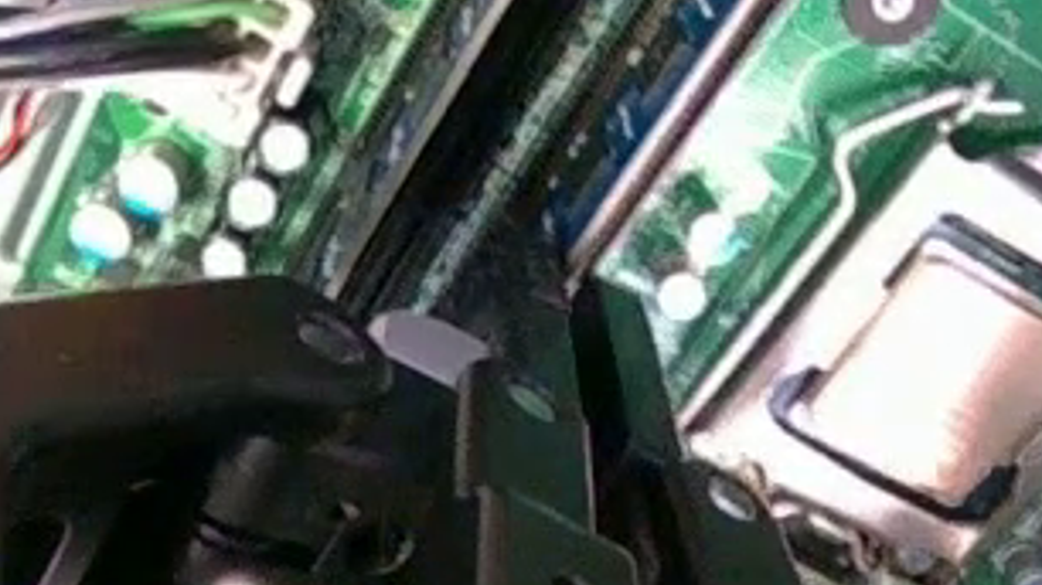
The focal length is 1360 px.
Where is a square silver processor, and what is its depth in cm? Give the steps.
Location: (965, 365)
Edge pixels: (875, 467), (1023, 294)
Apparent span = sqrt((1023 - 875)^2 + (467 - 294)^2) = 228 px
True span: about 3.1 cm
Distance from the camera = focal length * true span / apparent span = 1360 * 3.1 / 228 = 18.5 cm
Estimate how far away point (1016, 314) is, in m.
0.180
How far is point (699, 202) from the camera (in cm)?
18.0
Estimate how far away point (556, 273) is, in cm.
16.6
